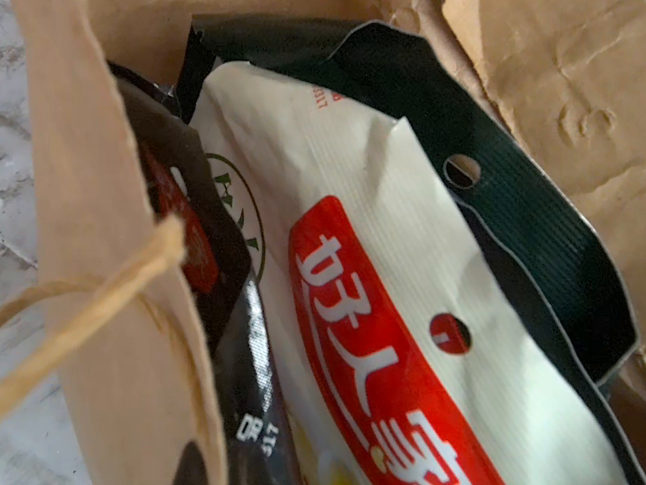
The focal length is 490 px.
What's the distance to the spot at pixel (25,200) from the camera position?
A: 40.2 in
B: 21.5 in
C: 75.1 in
D: 11.5 in
-> D
how far between the spot at pixel (272,472) and the spot at pixel (396,291)
A: 1.2 in
B: 1.8 in
C: 0.8 in
-> B
Does the spot at pixel (607,43) fall at a range of less than 10 in from the camera?
A: No
B: Yes
-> B
Can you tell how far the spot at pixel (465,14) is from the camera?
A: 6.1 in
B: 3.9 in
-> A
Depth of the spot at pixel (272,472) from the viewer?
A: 6.2 in
B: 4.4 in
C: 8.7 in
-> B
Tell me the distance from the camera to the spot at pixel (396,291).
A: 4.6 in
B: 8.8 in
-> A
